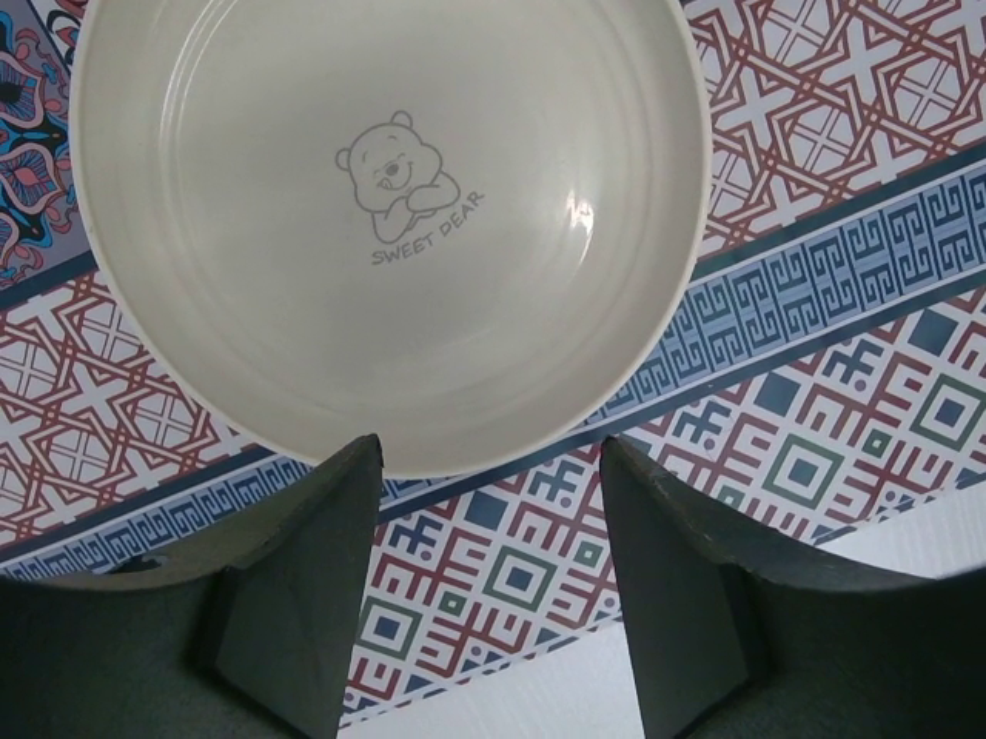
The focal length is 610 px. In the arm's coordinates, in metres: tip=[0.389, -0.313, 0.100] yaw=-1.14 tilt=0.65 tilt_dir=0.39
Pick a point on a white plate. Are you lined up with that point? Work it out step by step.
White plate: at (409, 222)
Spot straight below the gripper: (486, 375)
Offset right in the image: about -0.026 m
Offset up in the image: about 0.055 m
Image right, in the arm's axes = (cos(yaw), sin(yaw)) = (cos(-1.14), sin(-1.14)) = (0.418, -0.909)
Image up, in the arm's axes = (-sin(yaw), cos(yaw)) = (0.909, 0.418)
Move = offset right * image right + offset up * image up = -0.026 * (0.418, -0.909) + 0.055 * (0.909, 0.418) = (0.039, 0.047) m
Goal = tip + move = (0.389, -0.313) + (0.039, 0.047) = (0.428, -0.266) m
Length of the move = sqrt(0.039^2 + 0.047^2) = 0.061 m
Lined up (within 0.02 m)? 0.061 >= 0.02, so no
